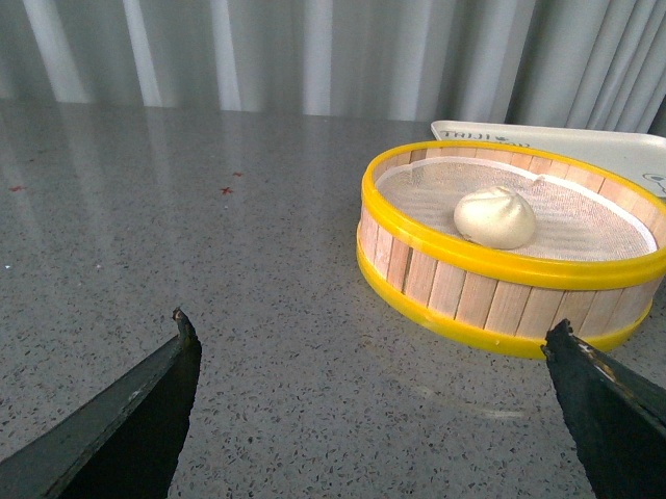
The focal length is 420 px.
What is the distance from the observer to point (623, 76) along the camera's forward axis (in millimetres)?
652

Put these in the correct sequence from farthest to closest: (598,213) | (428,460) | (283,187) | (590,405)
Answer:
(283,187)
(598,213)
(428,460)
(590,405)

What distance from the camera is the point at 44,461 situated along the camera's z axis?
0.197 ft

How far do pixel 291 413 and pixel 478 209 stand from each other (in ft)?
0.624

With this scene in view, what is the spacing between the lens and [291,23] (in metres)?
0.651

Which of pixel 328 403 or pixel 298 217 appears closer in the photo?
pixel 328 403

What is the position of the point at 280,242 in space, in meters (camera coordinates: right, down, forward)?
(-0.044, -0.011, 0.349)

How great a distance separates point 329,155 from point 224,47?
282mm

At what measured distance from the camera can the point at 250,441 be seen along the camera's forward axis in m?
0.193

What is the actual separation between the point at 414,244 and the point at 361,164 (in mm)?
296

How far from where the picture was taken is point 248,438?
7.68 inches

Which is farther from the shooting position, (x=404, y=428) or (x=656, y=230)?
(x=656, y=230)

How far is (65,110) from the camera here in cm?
70.6

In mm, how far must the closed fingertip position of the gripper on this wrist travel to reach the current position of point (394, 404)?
129

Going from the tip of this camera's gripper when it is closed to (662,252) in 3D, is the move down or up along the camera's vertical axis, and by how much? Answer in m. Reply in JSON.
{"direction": "up", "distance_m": 0.023}

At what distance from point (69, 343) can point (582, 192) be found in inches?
16.03

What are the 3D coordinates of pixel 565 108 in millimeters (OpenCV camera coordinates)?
(390, -246, 688)

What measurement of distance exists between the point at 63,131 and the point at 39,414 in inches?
21.04

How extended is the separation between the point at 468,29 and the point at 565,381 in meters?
0.696

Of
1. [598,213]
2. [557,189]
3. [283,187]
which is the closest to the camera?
[598,213]

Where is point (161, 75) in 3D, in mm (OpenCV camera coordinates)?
(-285, -302, 689)

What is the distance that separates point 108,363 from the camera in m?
0.230

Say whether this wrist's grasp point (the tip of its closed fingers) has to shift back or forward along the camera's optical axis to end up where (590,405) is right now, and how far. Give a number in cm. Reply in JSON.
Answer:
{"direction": "back", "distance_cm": 1.8}

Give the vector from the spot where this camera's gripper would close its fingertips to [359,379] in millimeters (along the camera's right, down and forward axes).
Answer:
(6, 47, 126)

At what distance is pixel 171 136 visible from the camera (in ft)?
1.960

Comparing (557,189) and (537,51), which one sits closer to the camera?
(557,189)

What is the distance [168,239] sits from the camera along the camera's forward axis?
34.7 centimetres
